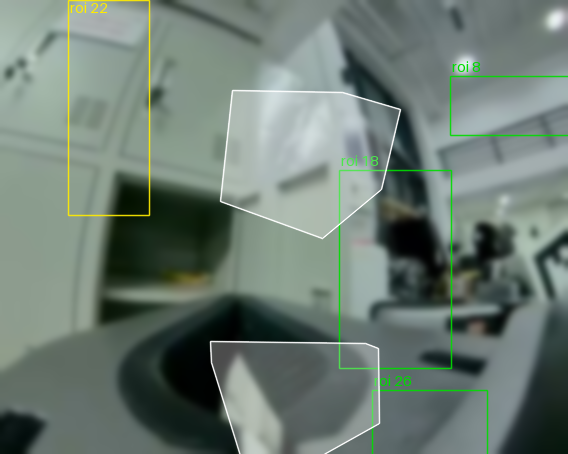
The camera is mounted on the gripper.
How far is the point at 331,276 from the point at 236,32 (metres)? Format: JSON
{"value_m": 1.669}
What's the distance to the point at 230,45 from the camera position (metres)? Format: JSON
{"value_m": 0.432}
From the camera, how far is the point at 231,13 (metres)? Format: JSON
{"value_m": 0.900}
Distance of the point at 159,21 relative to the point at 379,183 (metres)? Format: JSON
{"value_m": 2.991}
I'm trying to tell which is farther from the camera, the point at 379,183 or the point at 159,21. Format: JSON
{"value": "point at 379,183"}
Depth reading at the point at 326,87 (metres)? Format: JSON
{"value_m": 1.636}
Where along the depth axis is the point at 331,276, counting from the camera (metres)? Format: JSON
{"value_m": 0.223}
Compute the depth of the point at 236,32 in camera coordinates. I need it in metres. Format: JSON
{"value_m": 1.033}
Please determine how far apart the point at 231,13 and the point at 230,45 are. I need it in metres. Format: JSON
{"value_m": 1.027}
